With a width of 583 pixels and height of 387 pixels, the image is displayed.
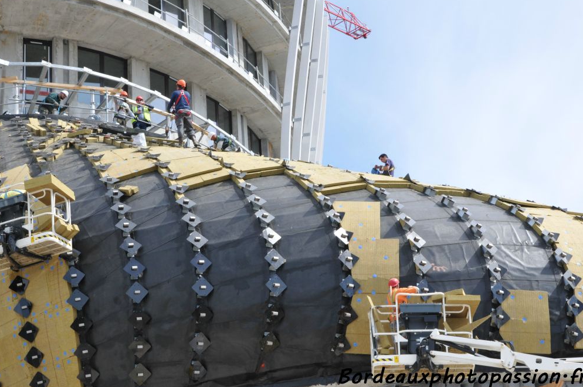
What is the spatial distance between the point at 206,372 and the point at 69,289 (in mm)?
3655

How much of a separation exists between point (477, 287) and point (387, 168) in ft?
44.6

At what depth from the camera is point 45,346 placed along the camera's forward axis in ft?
66.3

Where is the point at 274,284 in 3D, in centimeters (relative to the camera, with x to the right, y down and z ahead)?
(-36, 194, 1966)

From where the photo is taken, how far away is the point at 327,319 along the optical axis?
64.5ft

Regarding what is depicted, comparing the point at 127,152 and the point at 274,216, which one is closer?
the point at 274,216

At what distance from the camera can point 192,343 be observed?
1975 centimetres

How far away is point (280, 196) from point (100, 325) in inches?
206

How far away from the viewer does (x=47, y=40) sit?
4156 cm

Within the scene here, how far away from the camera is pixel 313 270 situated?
19.9 meters

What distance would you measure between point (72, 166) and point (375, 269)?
30.5ft

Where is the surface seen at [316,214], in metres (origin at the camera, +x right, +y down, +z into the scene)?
(0.58, 0.48, 21.28)

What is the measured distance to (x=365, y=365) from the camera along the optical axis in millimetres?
19632

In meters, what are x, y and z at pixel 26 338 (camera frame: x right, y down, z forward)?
(-5.87, 3.21, 20.27)

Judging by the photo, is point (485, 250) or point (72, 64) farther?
point (72, 64)

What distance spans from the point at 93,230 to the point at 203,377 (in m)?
4.39

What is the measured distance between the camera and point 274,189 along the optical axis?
22578mm

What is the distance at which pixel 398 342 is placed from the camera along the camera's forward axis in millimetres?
17083

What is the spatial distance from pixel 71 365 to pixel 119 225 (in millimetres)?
3325

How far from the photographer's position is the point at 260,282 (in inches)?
783

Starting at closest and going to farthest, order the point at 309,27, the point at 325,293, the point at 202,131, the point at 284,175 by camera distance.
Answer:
the point at 325,293 < the point at 284,175 < the point at 202,131 < the point at 309,27

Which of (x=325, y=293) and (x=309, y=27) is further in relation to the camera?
(x=309, y=27)

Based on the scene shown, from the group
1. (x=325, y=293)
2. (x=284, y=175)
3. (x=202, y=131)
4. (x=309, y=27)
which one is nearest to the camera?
(x=325, y=293)
